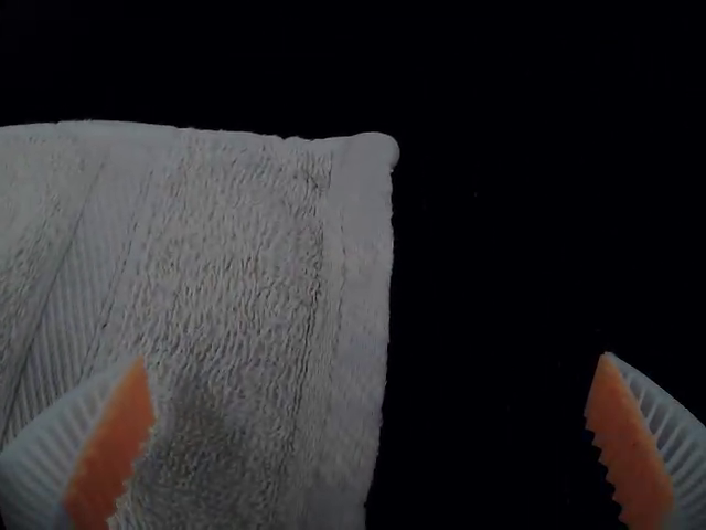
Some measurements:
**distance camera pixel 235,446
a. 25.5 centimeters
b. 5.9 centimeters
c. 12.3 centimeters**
c

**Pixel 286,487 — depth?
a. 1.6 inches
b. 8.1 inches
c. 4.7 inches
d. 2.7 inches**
c

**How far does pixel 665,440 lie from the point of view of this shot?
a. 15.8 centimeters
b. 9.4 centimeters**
b

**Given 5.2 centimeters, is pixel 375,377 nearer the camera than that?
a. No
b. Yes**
a

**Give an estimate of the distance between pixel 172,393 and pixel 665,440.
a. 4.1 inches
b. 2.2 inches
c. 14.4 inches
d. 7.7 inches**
a

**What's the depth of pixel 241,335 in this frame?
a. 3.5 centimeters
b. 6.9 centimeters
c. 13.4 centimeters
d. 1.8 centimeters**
c

